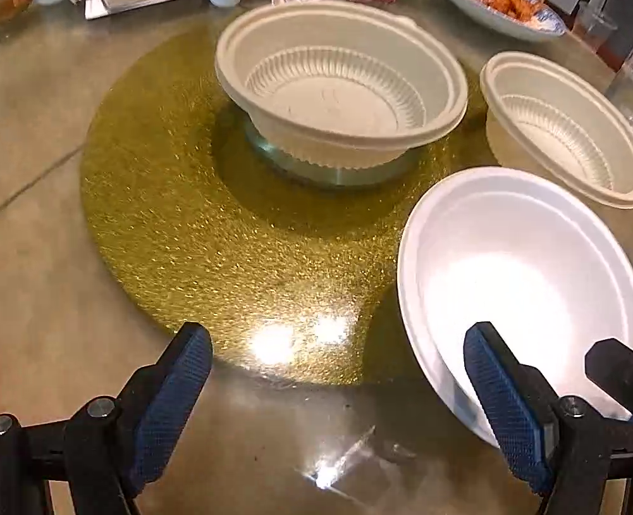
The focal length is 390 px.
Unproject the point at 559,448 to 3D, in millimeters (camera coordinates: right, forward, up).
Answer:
(50, 63, -42)

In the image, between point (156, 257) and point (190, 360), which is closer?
point (190, 360)

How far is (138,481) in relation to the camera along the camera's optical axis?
6.6cm

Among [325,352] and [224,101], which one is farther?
[224,101]

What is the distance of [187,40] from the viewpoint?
10.90 inches

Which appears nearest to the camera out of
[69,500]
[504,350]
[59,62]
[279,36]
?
[504,350]

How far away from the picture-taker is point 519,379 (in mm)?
84

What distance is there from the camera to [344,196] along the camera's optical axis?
0.220 metres

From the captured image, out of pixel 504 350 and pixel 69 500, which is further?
pixel 69 500

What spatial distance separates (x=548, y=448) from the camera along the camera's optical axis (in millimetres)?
64

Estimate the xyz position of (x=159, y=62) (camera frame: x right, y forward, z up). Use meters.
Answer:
(-0.124, 0.258, 0.148)

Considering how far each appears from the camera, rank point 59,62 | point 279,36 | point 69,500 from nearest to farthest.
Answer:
point 69,500 → point 279,36 → point 59,62

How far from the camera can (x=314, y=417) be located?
18.0 centimetres

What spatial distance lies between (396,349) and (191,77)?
0.229m

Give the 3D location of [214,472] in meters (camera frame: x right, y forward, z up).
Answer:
(-0.049, 0.161, -0.103)

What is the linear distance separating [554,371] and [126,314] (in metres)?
0.218

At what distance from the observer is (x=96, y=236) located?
0.612ft

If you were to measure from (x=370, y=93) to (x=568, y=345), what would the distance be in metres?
0.205

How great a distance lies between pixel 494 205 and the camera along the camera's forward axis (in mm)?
171

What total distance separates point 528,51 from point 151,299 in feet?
1.615

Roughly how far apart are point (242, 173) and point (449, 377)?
15.8 centimetres

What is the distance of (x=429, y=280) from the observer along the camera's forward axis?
0.153 meters

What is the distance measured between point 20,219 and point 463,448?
30.0 cm
